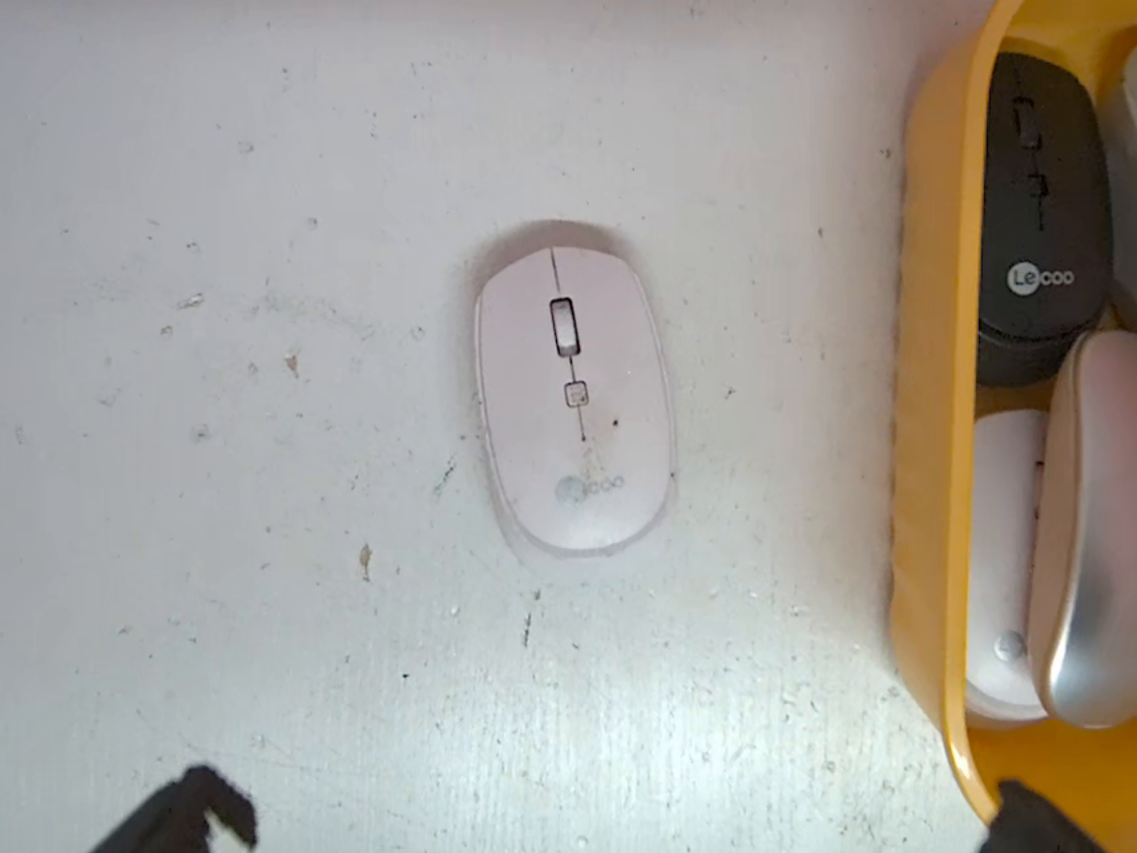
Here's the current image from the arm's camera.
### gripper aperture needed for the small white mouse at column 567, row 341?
~56 millimetres

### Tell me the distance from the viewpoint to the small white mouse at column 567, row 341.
~268 millimetres

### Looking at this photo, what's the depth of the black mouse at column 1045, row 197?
~273 millimetres

